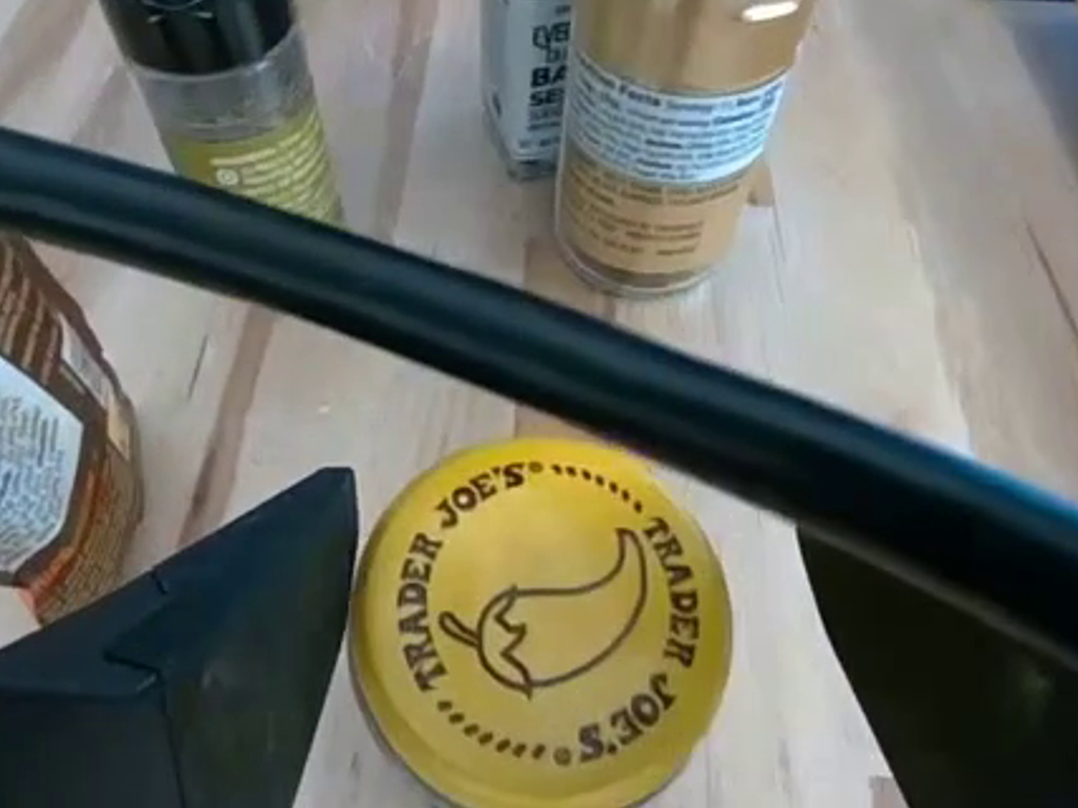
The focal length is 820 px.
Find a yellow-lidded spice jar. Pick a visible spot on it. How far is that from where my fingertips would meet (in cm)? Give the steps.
Where the fingertips would meet: pixel (583, 503), depth ≈ 10.9 cm
Yellow-lidded spice jar: pixel (541, 619), depth ≈ 9.6 cm
Forward = object depth − fingertip depth = 9.6 − 10.9 = -1.3 cm
Right of the fingertips ≈ -0.6 cm
Down from the fingertips ≈ 1.2 cm
Total distance = √(forward² + right² + down²) = √((-1.3)² + (-0.6)² + 1.2²) = 1.9 cm
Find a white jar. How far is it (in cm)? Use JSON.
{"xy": [528, 31], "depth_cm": 24.0}
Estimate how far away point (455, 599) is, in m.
0.097
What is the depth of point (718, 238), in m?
0.242
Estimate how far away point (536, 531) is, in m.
0.102
